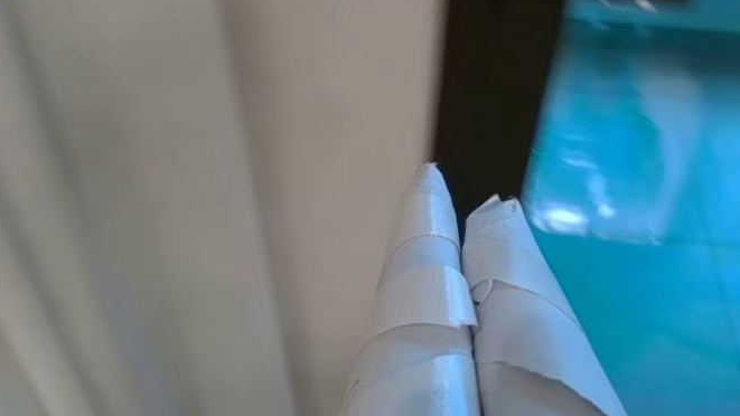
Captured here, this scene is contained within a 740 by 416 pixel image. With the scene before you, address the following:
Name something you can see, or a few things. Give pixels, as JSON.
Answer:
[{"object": "cream folds", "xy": [15, 206]}]

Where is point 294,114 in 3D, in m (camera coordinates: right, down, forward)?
(-0.060, -0.073, 0.600)

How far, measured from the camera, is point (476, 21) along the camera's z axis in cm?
62.0

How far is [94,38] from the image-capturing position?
1.656 feet

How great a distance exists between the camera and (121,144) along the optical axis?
0.566 metres

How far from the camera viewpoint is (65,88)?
530 mm

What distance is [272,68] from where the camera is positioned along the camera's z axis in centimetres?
56.7

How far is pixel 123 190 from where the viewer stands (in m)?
0.597

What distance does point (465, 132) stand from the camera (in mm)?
708

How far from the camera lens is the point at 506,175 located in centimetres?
75.1

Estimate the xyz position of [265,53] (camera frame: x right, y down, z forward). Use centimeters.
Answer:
(-7.6, -11.3, 55.7)

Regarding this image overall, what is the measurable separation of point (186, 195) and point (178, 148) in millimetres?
48
